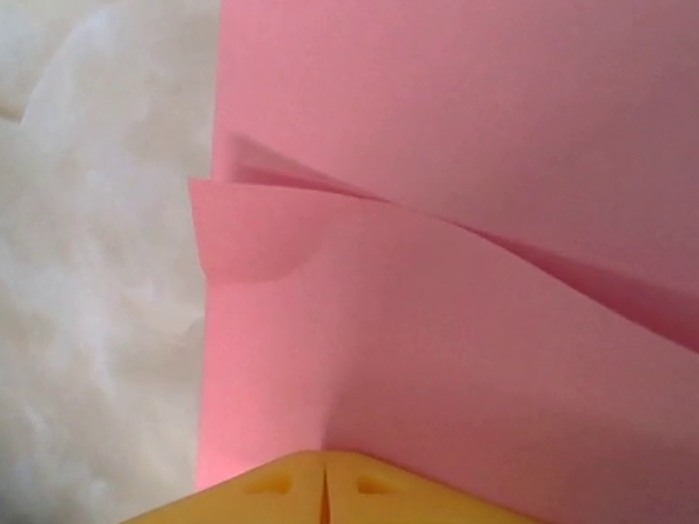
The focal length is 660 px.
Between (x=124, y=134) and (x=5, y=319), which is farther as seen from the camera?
(x=5, y=319)

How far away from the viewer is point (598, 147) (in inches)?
2.44

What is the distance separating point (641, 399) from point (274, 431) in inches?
2.03

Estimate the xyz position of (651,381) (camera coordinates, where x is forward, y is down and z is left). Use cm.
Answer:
(6.6, 1.2, -3.0)

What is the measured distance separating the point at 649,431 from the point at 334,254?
0.129 ft

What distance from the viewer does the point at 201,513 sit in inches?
2.84

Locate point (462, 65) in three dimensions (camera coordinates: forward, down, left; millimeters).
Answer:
(66, -20, -11)

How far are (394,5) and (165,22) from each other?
0.115 feet

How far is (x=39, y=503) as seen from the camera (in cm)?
15.1

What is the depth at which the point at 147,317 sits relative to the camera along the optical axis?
10.8 cm

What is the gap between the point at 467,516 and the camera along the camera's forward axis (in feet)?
0.235

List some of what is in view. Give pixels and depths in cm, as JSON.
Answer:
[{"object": "paper", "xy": [543, 79], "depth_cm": 6.2}]

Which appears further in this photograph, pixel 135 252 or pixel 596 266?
pixel 135 252

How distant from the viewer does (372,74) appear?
7.2cm

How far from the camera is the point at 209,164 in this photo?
0.089 m

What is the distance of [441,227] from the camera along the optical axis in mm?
73

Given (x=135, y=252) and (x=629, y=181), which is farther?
(x=135, y=252)
